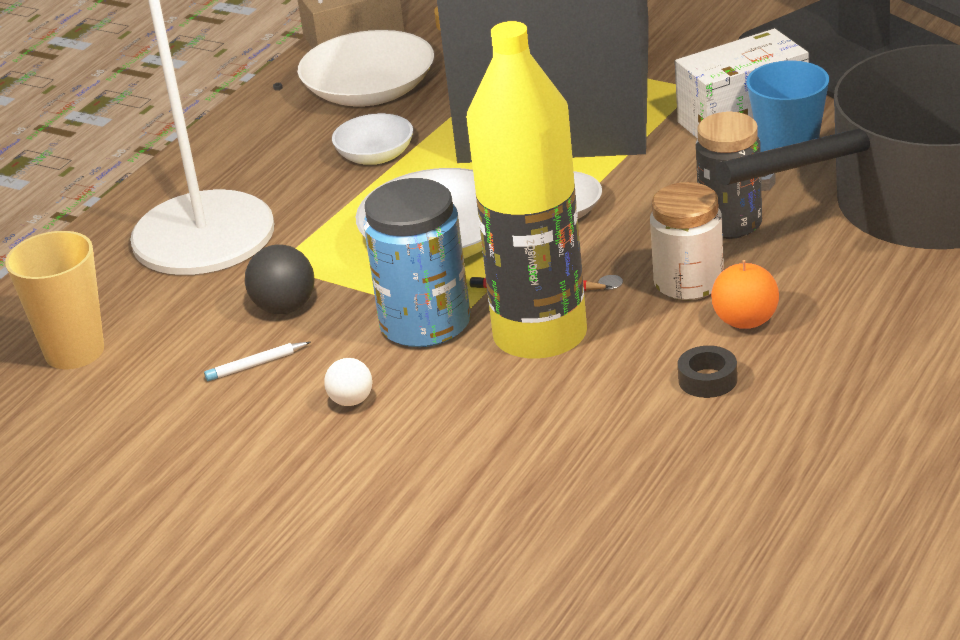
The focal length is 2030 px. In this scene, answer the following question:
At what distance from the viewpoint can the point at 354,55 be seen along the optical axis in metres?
2.347

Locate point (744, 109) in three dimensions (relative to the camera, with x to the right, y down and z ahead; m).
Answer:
(0.276, -0.220, 2.121)

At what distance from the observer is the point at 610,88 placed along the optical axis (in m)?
2.087

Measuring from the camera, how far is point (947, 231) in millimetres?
1916

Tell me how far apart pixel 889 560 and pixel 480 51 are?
2.443ft

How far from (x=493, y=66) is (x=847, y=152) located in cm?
37.5

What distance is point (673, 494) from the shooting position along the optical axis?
167.5cm

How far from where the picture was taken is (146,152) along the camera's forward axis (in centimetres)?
411.9

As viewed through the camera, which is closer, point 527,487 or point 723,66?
point 527,487

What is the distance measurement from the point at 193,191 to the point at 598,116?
0.424 meters

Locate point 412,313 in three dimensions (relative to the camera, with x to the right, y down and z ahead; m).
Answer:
(-0.062, -0.006, 1.854)

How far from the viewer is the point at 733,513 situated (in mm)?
1648

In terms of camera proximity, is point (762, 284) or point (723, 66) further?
point (723, 66)

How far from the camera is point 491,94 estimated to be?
1722 millimetres

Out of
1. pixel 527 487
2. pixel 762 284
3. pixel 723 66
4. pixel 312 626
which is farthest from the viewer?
pixel 723 66

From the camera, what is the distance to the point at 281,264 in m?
1.911

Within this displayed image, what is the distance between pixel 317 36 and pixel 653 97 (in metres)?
0.414
